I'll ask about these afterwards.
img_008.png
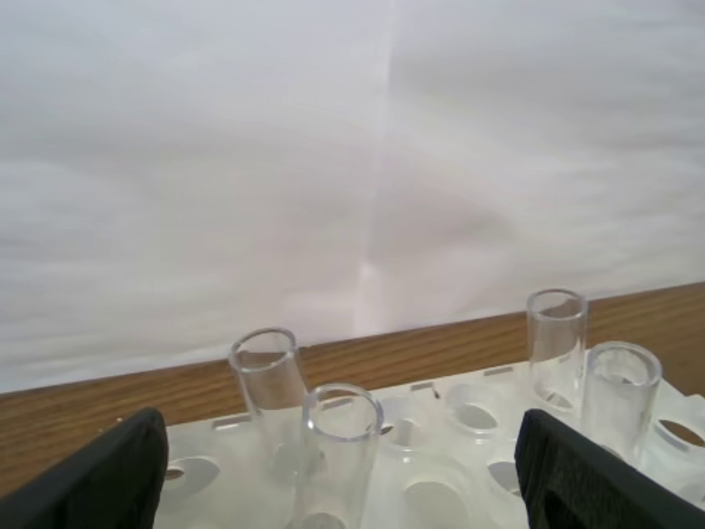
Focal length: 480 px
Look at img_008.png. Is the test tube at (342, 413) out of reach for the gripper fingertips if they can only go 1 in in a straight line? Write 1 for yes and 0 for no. 1
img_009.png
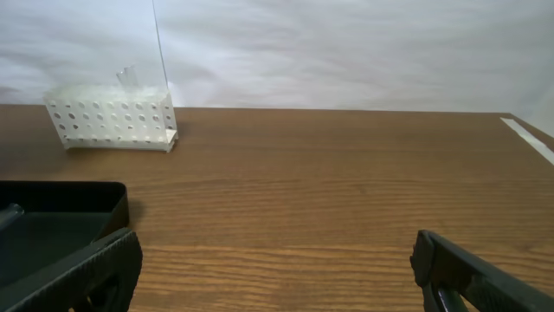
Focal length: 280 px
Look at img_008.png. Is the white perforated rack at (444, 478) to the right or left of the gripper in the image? right
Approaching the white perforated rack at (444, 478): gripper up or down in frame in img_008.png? down
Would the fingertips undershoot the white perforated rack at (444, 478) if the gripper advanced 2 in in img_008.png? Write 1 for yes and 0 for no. 0
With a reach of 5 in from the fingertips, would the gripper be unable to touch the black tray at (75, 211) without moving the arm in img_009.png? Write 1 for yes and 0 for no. 1
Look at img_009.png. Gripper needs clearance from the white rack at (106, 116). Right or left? right
